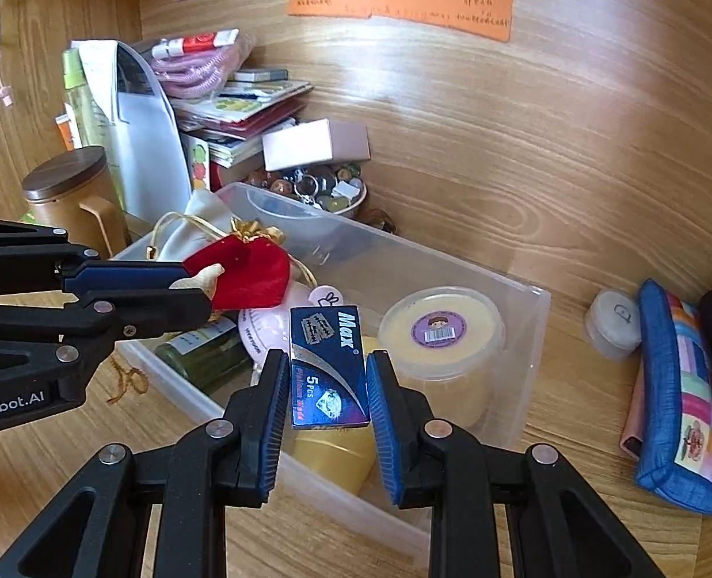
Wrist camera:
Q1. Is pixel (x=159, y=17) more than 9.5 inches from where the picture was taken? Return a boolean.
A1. true

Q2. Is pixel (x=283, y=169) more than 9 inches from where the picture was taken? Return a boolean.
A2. true

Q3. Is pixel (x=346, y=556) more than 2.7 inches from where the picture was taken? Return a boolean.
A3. true

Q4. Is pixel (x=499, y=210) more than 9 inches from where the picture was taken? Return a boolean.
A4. true

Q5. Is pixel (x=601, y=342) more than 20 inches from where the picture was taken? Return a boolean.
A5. false

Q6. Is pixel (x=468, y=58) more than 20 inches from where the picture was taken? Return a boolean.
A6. false

